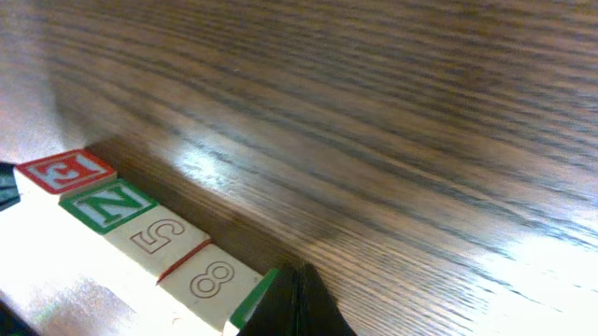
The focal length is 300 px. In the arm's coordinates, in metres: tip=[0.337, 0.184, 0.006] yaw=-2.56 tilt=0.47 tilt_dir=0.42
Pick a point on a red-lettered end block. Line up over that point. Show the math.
Red-lettered end block: at (57, 176)
Where the gripper would land: (315, 252)
Offset right in the picture ≈ -0.115 m
Offset up in the picture ≈ 0.016 m
Picture right, in the arm's axes = (cos(yaw), sin(yaw)) = (cos(-2.56), sin(-2.56)) = (-0.836, -0.549)
Picture up, in the arm's axes = (-sin(yaw), cos(yaw)) = (0.549, -0.836)
Move = offset right · picture right + offset up · picture up = -0.115 · (-0.836, -0.549) + 0.016 · (0.549, -0.836) = (0.105, 0.050) m
Target = tip + move = (0.337, 0.184) + (0.105, 0.050) = (0.442, 0.234) m
Distance to move = √(0.105² + 0.050²) = 0.116 m
Already lined up (within 0.02 m)? 0.116 ≥ 0.02, so no
